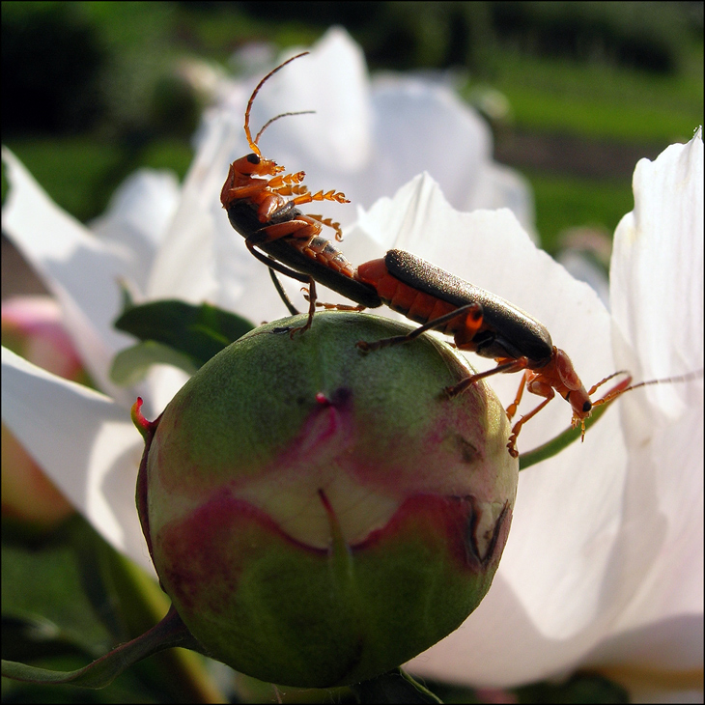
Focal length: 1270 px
please estimate depth for the white petal @ (590,525)
=> 8.8 cm
Camera-to-peony bud @ (326,500) range?
=> 6.7 cm
Find the distance between the mating beetle pair @ (398,288) and the camera.
=> 7.4 cm
how far away is the surface at (425,427) from the camera in this shot
=> 6.8 cm
What's the camera depth reading for the green leaf @ (184,327)?
=> 9.2 cm
Checking: how far is the white petal @ (590,525) from the peony bud @ (326,500)?
=> 2.8 cm
What distance separates the surface at (502,337) from the camera?
=> 7.3 cm
